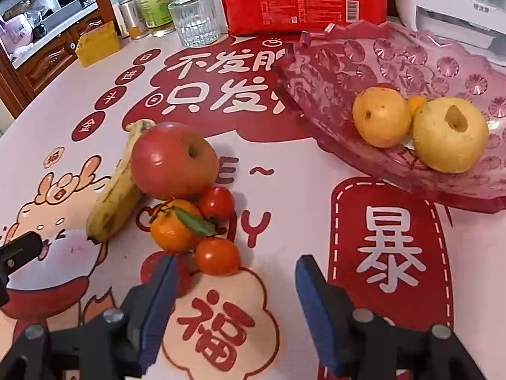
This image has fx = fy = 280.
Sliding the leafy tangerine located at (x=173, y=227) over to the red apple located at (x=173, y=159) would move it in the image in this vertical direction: up.
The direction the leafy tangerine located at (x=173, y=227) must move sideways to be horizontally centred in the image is right.
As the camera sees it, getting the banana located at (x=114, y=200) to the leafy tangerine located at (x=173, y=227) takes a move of 58 mm right, 17 mm down and 28 mm back.
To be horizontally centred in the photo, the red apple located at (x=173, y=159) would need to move right.
